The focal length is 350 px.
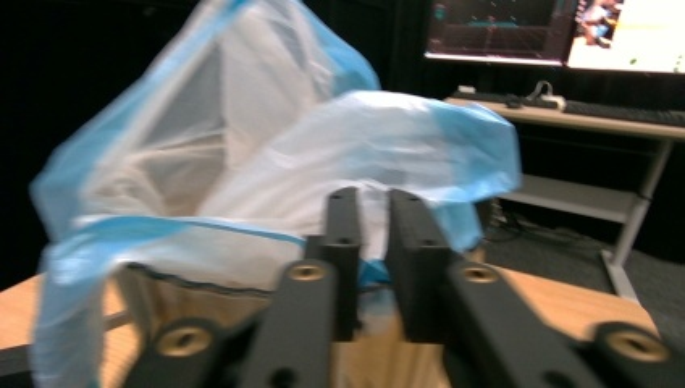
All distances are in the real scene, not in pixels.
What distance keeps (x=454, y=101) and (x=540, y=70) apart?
1.784 ft

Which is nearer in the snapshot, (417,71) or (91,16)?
(91,16)

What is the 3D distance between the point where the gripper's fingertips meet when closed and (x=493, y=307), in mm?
55

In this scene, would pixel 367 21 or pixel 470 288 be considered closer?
pixel 470 288

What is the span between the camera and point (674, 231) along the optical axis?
5.406 feet

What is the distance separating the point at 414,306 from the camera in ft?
0.27

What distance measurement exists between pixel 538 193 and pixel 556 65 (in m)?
0.58

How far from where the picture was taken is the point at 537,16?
147.7 centimetres

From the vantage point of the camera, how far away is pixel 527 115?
1301mm

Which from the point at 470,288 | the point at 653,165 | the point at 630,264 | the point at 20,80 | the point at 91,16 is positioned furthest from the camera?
the point at 630,264

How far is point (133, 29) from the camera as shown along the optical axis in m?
1.22

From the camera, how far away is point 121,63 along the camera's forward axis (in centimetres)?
121.6

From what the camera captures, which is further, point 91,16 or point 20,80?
point 91,16

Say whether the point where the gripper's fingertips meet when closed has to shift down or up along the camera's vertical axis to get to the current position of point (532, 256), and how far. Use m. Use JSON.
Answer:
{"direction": "down", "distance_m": 0.291}

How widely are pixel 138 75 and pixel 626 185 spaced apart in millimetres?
2116

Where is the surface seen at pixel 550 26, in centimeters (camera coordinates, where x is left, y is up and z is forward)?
(-88.3, 71.2, 146.6)

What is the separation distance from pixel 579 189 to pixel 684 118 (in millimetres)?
473

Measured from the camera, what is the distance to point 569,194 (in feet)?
5.37

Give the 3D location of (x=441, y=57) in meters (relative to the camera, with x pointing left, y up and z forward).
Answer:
(-0.486, 0.664, 1.683)

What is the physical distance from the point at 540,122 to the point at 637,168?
2.148 ft

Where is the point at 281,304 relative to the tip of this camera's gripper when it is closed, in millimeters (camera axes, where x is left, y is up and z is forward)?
(20, -11, -50)

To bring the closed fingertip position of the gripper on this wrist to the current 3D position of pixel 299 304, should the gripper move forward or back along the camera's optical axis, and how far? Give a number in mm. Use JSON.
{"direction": "back", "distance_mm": 50}

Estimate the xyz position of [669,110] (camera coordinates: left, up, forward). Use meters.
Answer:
(-1.404, 0.361, 1.487)

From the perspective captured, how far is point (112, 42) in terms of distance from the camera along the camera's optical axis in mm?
1170

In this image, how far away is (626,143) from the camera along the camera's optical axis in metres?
1.53

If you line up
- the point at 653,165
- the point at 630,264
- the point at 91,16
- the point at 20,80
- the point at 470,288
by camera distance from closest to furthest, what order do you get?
the point at 470,288, the point at 20,80, the point at 91,16, the point at 653,165, the point at 630,264

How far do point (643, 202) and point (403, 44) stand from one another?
54.32 inches
